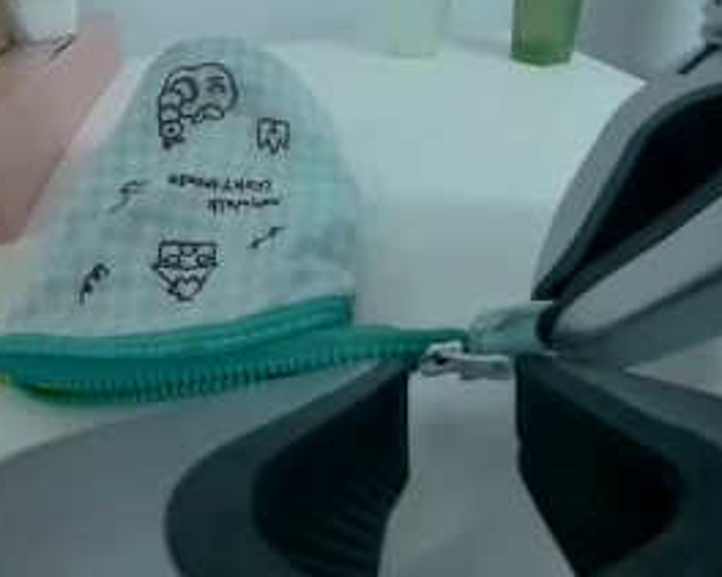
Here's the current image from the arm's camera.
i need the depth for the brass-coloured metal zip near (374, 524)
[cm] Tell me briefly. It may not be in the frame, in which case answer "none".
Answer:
none
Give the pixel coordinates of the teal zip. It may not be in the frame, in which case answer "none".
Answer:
(179, 348)
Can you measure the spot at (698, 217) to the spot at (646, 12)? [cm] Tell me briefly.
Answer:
Going straight from the spot at (698, 217) to the spot at (646, 12) covers 83.7 centimetres.
